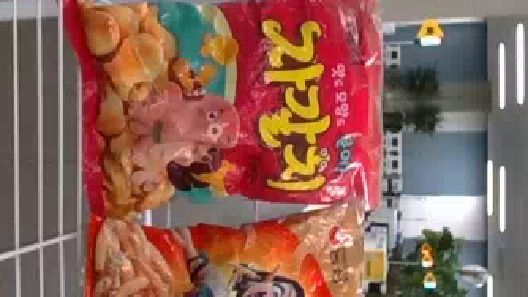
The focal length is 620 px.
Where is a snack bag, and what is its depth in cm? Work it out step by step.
Position in the image: (230, 98)
Edge pixels: (83, 111), (380, 90)
Apparent size = sqrt((380 - 83)^2 + (111 - 90)^2) = 298 px
Real size ≈ 21.4 cm
Distance from the camera = focal length * real size / apparent size = 620 * 21.4 / 298 = 44.5 cm
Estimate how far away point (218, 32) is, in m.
0.425
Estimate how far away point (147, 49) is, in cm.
41.8
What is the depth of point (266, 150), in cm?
42.5
